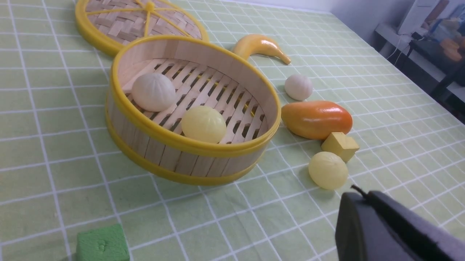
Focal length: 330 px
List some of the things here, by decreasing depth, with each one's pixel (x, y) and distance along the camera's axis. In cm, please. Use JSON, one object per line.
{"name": "yellow toy banana", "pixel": [250, 44], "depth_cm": 64.2}
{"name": "white ball", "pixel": [299, 87], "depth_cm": 59.1}
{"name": "woven bamboo steamer lid", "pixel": [109, 25], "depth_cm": 51.3}
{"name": "round bamboo steamer basket", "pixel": [201, 72], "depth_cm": 50.7}
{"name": "orange toy vegetable", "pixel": [315, 120], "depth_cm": 49.8}
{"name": "beige wooden block", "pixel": [344, 146], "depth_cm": 49.5}
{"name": "pale yellow ball", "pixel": [327, 169], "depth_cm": 44.4}
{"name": "white ball", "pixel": [153, 92], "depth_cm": 38.4}
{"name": "pale yellow ball", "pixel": [201, 123], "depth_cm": 37.6}
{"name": "green block", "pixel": [108, 243], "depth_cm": 27.0}

